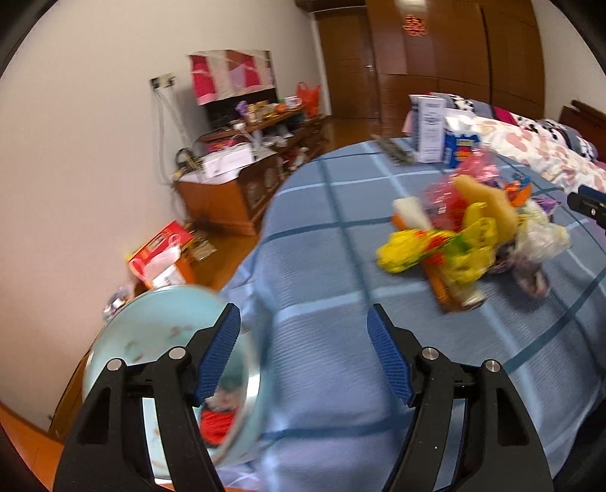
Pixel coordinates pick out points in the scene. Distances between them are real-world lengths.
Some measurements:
What distance is there between the spot at pixel (x=483, y=156) and the spot at pixel (x=382, y=64)?
3330 mm
is the spot at pixel (x=153, y=159) further away than 800 mm from cam
Reply YES or NO.
YES
What is the depth separation between the spot at pixel (x=477, y=106) and the spot at pixel (x=382, y=64), the farther of the two?
1227 mm
